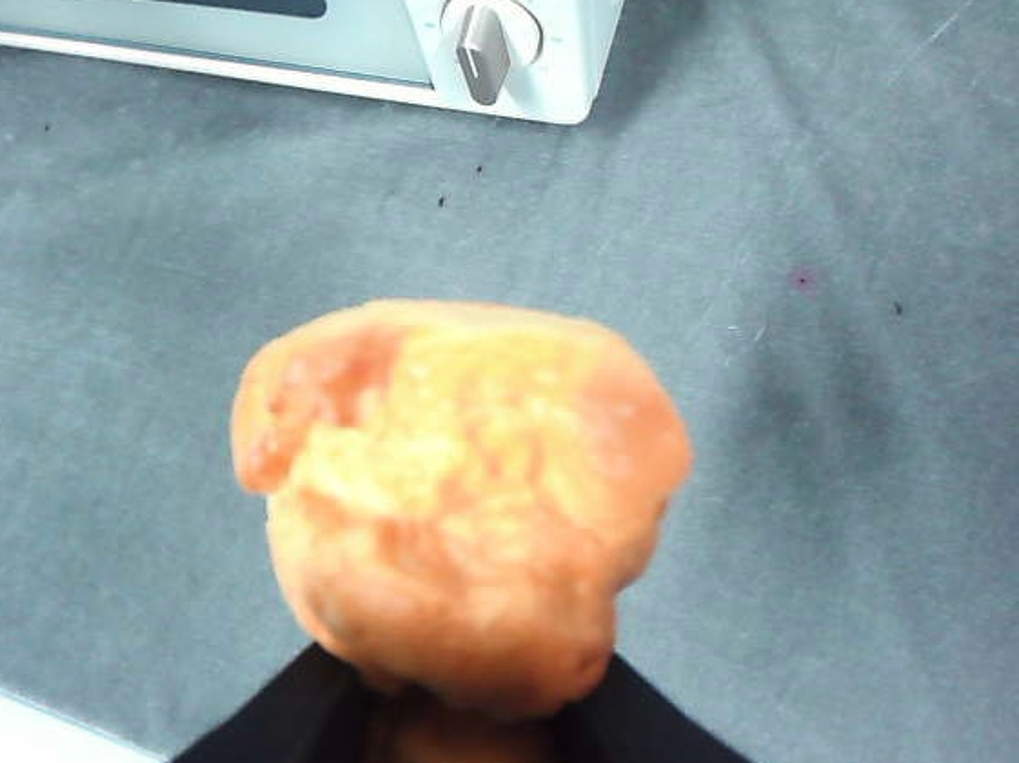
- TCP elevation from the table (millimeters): 197
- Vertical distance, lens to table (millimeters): 322
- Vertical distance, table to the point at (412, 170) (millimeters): 0
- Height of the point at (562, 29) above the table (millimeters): 82
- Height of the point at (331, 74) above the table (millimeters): 36
